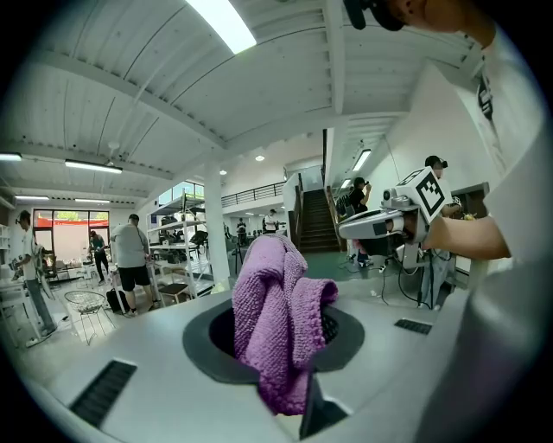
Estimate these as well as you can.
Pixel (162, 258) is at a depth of 251.1 centimetres.
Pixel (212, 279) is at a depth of 248.8 centimetres.
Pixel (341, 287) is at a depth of 156.3 centimetres.
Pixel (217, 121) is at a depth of 161.3 centimetres.
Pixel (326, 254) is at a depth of 318.5 centimetres.
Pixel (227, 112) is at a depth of 147.4 centimetres.
